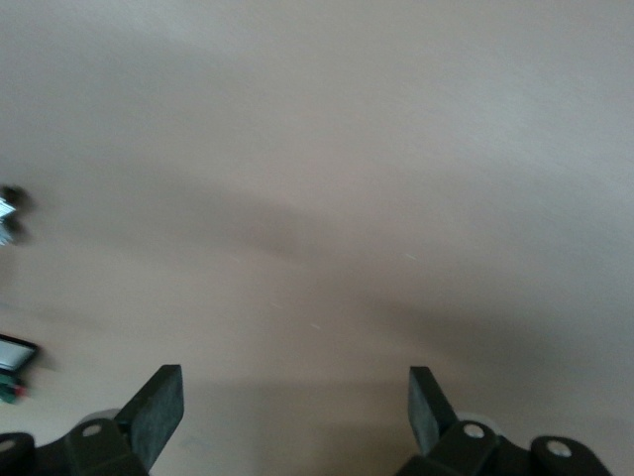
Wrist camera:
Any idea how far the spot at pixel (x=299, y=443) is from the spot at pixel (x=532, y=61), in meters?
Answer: ~0.363 meters
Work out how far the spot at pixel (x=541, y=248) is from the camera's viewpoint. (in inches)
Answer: ~11.2 inches
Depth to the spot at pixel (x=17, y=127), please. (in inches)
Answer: ~10.8 inches
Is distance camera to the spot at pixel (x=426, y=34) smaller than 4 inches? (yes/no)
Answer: no
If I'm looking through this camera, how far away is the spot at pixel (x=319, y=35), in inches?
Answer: ~9.6 inches
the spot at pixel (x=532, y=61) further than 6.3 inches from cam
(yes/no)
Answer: yes
